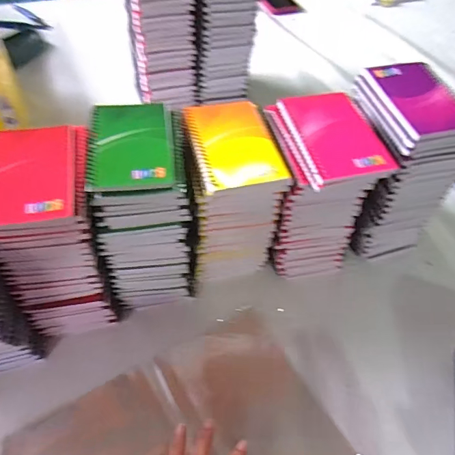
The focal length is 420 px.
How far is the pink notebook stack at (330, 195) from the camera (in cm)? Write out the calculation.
Edge pixels: (329, 93), (329, 272)
Real size ≈ 22.5 cm
Size in pixels = 272 − 93 = 179 px
Distance = focal length × real size / size in pixels = 420 × 22.5 / 179 = 52.8 cm
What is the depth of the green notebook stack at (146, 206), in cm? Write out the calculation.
Edge pixels: (127, 104), (150, 306)
Real size ≈ 24.6 cm
Size in pixels = √((150 − 127)² + (306 − 104)²) = 203 px
Distance = focal length × real size / size in pixels = 420 × 24.6 / 203 = 50.9 cm
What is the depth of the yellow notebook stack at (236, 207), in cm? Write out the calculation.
Edge pixels: (232, 101), (246, 274)
Real size ≈ 21.5 cm
Size in pixels = √((246 − 232)² + (274 − 101)²) = 174 px
Distance = focal length × real size / size in pixels = 420 × 21.5 / 174 = 51.9 cm
